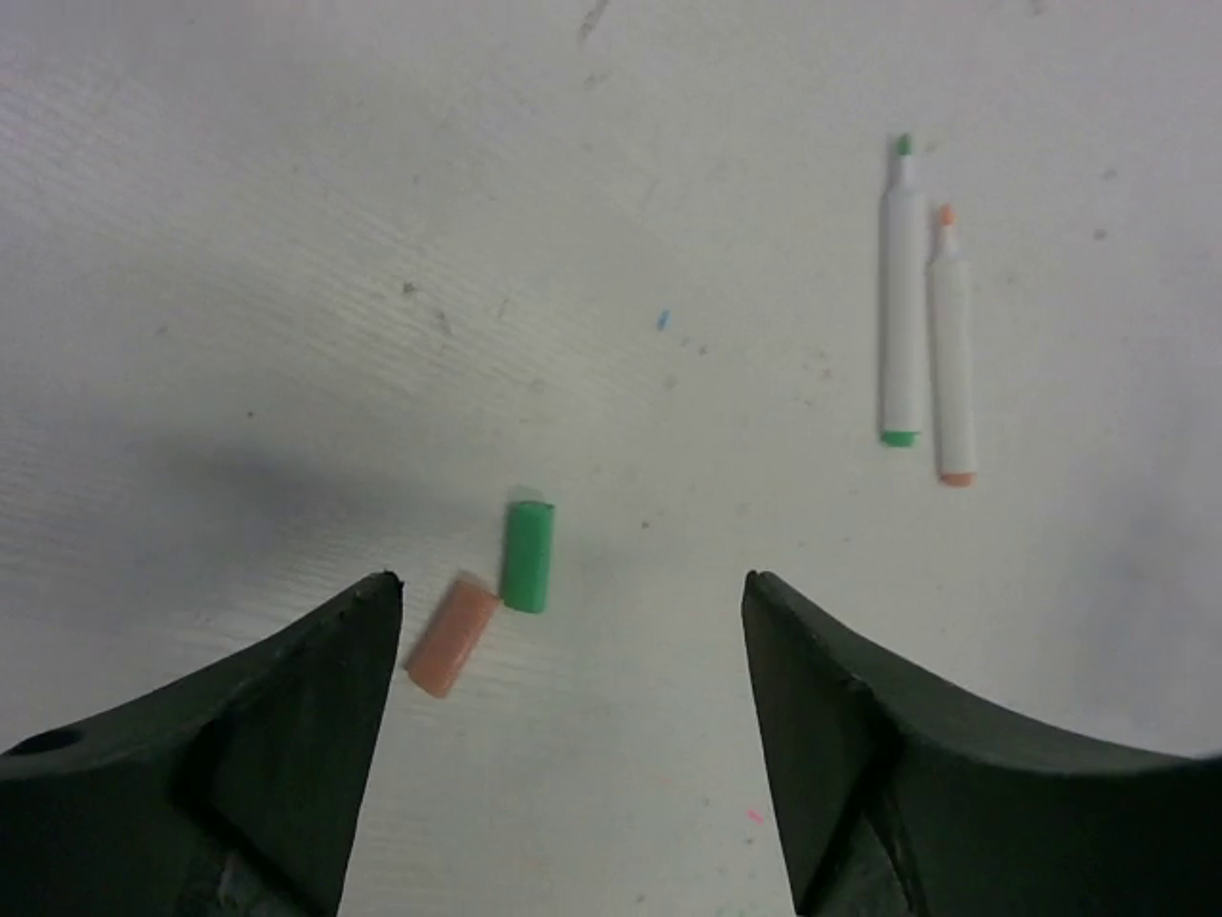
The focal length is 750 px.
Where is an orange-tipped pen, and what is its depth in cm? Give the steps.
Pixel: (951, 344)
Opposite edges: (945, 205), (957, 485)
Span in the image = sqrt((957 - 945)^2 + (485 - 205)^2) = 280 px
Real span ≈ 11.1 cm
Depth = focal length * real span / span in the image = 750 * 11.1 / 280 = 29.7 cm
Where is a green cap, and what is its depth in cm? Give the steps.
Pixel: (527, 554)
Opposite edges: (521, 613), (531, 498)
Span in the image = sqrt((531 - 521)^2 + (613 - 498)^2) = 115 px
Real span ≈ 3.2 cm
Depth = focal length * real span / span in the image = 750 * 3.2 / 115 = 20.9 cm
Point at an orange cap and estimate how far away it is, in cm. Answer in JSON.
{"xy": [453, 633], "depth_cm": 20.4}
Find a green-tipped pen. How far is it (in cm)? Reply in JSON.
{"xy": [902, 287], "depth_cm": 27.2}
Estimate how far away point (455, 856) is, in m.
0.221
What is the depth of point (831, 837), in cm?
9.8
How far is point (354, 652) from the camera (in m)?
0.121
